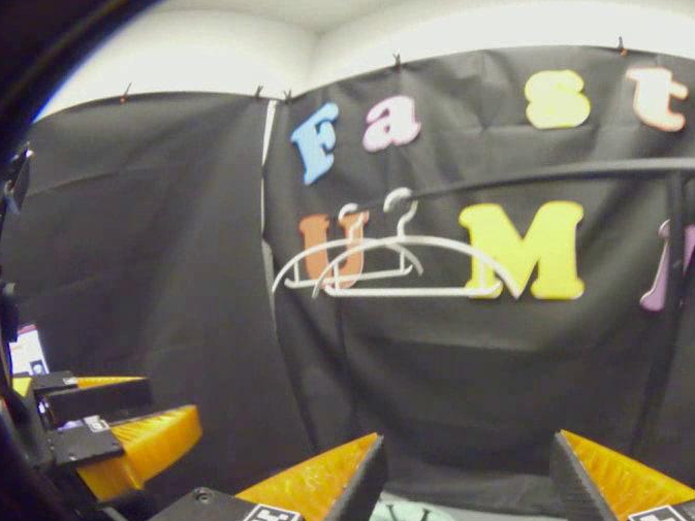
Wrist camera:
the depth at the spot at pixel x=582, y=210 (inches)? Tell me briefly.
That's 28.7 inches.
depth of the spot at pixel x=381, y=251
I need it in inches. Tell me briefly.
Approximately 44.0 inches.
Calculate the distance from the spot at pixel x=579, y=199 to the spot at pixel x=358, y=291. I need it in inches. Tell me briefly.
They're about 30.8 inches apart.
Find which of the spot at pixel x=358, y=291 and the spot at pixel x=523, y=359 lies farther from the camera. Tell me briefly.
The spot at pixel x=358, y=291 is the more distant one.
Where along the depth axis is the spot at pixel x=254, y=168, counting from the camera (inches)? Tell me briefly.
53.6 inches, roughly.
More than 21 inches between the camera and the spot at pixel x=467, y=317? (yes/no)
yes
Looking at this photo, what's the depth of the spot at pixel x=579, y=199 (inches)? Tell me briefly.
29.0 inches from the camera.
